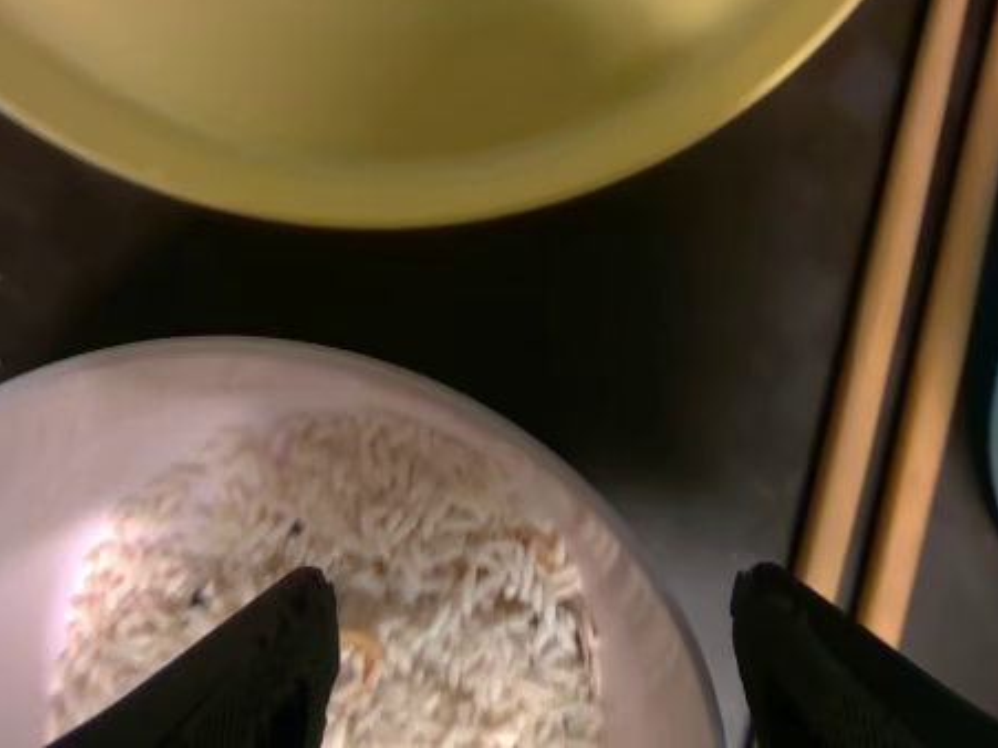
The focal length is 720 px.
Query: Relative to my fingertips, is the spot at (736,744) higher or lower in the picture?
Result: lower
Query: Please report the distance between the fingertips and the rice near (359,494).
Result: about 4.3 cm
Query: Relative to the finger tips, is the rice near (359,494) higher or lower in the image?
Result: higher
